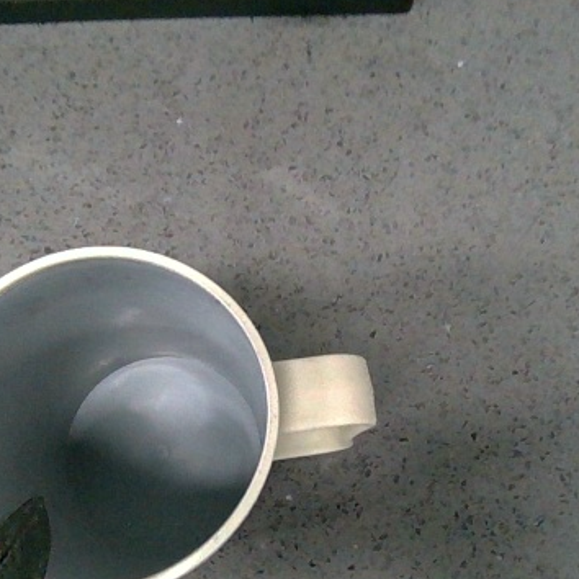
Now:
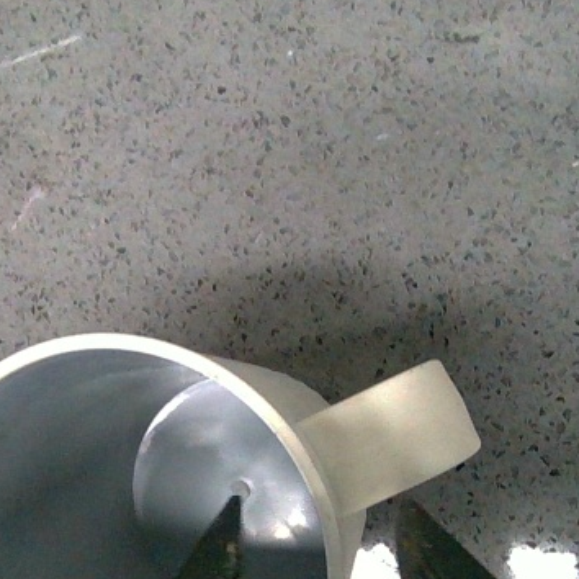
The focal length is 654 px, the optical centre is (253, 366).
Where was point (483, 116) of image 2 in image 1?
out of view
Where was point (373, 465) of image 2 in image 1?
moved
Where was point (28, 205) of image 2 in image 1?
out of view
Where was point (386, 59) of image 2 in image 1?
out of view
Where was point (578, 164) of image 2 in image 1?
out of view
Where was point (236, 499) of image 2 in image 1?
on the gripper
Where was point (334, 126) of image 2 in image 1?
out of view
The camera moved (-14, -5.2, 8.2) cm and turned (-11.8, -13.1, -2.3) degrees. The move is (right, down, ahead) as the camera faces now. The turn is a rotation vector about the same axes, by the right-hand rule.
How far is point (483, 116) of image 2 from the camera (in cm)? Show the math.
Match in image 1: out of view, so can't triangulate
Estimated depth ~ 18.7 cm
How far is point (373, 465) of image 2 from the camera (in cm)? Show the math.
Match in image 1: it moved, so can't triangulate
Estimated depth ~ 10.8 cm
